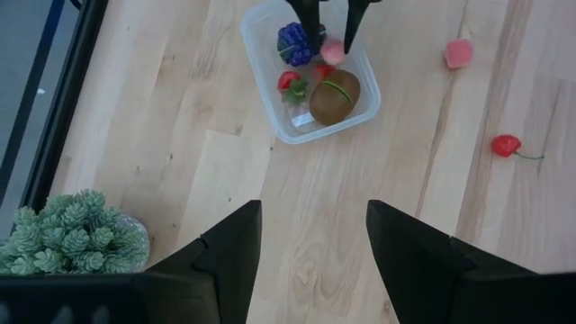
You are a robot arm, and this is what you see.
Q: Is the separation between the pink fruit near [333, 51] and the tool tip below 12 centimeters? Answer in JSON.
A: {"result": false}
